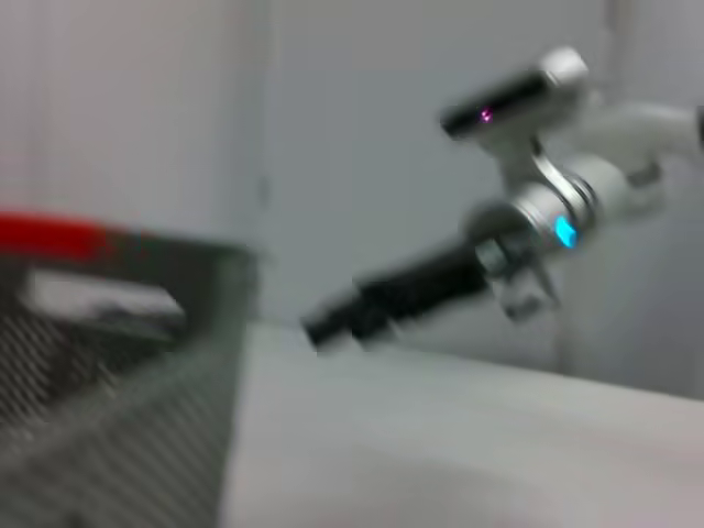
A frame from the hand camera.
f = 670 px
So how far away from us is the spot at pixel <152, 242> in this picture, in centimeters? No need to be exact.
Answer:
Around 39 centimeters.
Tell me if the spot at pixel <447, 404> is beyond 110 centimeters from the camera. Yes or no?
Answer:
No.
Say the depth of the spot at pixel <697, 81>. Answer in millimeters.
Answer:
Around 748 millimeters.
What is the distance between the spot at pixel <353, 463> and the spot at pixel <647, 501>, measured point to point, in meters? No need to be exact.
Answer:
Around 0.22 meters.
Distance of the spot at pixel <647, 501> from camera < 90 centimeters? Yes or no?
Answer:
Yes.
